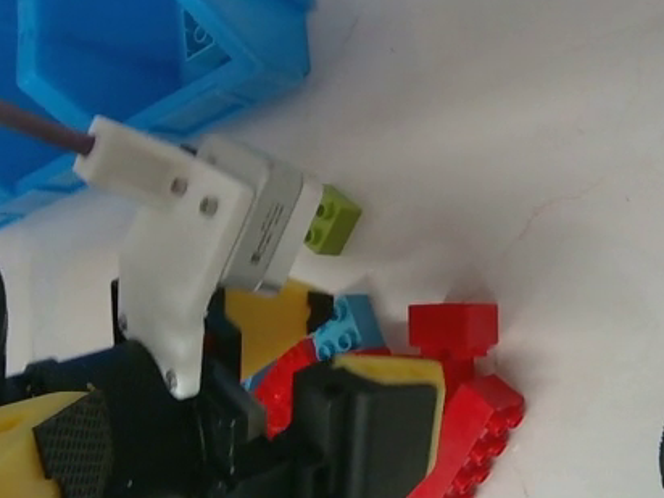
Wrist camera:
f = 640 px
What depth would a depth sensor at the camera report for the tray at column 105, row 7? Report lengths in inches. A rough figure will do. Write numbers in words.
Seventeen inches
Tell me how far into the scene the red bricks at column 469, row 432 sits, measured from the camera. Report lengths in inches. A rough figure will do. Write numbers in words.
Eleven inches
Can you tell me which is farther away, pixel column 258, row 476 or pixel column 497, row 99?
Pixel column 497, row 99
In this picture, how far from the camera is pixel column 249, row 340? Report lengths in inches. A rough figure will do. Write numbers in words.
Eleven inches
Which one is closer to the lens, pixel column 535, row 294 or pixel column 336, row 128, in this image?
Pixel column 535, row 294
